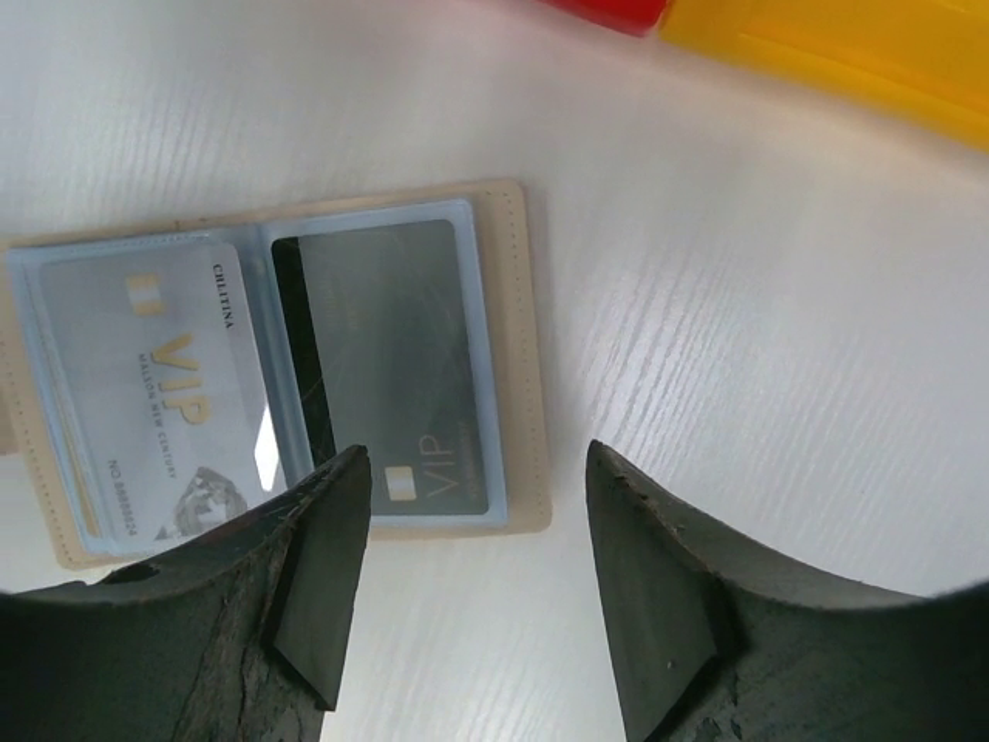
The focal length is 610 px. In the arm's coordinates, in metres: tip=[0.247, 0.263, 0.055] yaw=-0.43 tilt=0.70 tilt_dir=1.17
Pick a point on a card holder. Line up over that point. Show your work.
Card holder: pixel (427, 379)
Spot straight below the gripper: (484, 416)
Error right in the picture ≈ -0.018 m
Error up in the picture ≈ 0.012 m
Picture right, in the arm's axes = (cos(yaw), sin(yaw)) = (cos(-0.43), sin(-0.43)) = (0.909, -0.417)
Picture up, in the arm's axes = (-sin(yaw), cos(yaw)) = (0.417, 0.909)
Move = error right · picture right + error up · picture up = -0.018 · (0.909, -0.417) + 0.012 · (0.417, 0.909) = (-0.011, 0.018) m
New position = tip + move = (0.247, 0.263) + (-0.011, 0.018) = (0.236, 0.281) m
Distance to move = √((-0.011)² + 0.018²) = 0.021 m
Already lined up (within 0.02 m)? 0.021 ≥ 0.02, so no
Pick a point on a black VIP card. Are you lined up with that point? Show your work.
Black VIP card: pixel (373, 297)
Spot straight below the gripper: (484, 416)
Error right in the picture ≈ -0.034 m
Error up in the picture ≈ 0.037 m
Picture right, in the arm's axes = (cos(yaw), sin(yaw)) = (cos(-0.43), sin(-0.43)) = (0.909, -0.417)
Picture up, in the arm's axes = (-sin(yaw), cos(yaw)) = (0.417, 0.909)
Move = error right · picture right + error up · picture up = -0.034 · (0.909, -0.417) + 0.037 · (0.417, 0.909) = (-0.015, 0.048) m
New position = tip + move = (0.247, 0.263) + (-0.015, 0.048) = (0.232, 0.311) m
Distance to move = √((-0.015)² + 0.048²) = 0.050 m
Lined up (within 0.02 m)? 0.050 ≥ 0.02, so no
